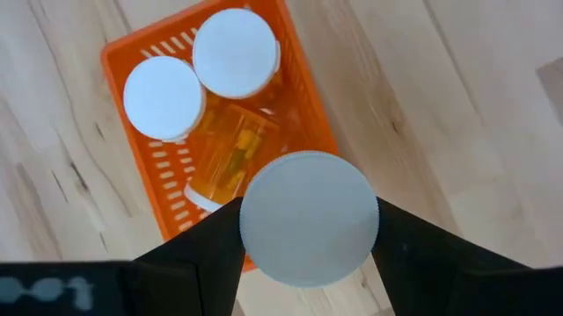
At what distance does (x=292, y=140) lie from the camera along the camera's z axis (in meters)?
0.21

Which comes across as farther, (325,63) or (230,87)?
(325,63)

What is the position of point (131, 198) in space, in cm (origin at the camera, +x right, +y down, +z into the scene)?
(-12.5, 3.1, 23.2)

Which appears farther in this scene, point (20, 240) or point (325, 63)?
point (20, 240)

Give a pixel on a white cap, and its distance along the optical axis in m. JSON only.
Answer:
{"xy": [307, 230], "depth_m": 0.093}

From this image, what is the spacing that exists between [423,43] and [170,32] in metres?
0.17

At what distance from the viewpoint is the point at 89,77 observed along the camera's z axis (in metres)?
0.23

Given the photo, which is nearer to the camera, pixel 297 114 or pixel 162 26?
pixel 162 26

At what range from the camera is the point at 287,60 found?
171 millimetres

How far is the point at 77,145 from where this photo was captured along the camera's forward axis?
0.24 m

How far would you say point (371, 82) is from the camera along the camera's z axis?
202 mm

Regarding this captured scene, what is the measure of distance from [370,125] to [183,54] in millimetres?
136

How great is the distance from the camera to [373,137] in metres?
0.20

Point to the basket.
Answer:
(303, 114)

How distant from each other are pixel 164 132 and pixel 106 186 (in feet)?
0.40

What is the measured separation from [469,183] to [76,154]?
1.009ft

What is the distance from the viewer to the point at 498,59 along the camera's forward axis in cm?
19.1

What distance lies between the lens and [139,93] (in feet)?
0.50

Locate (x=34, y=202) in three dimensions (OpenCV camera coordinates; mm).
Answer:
(-216, 36, 245)
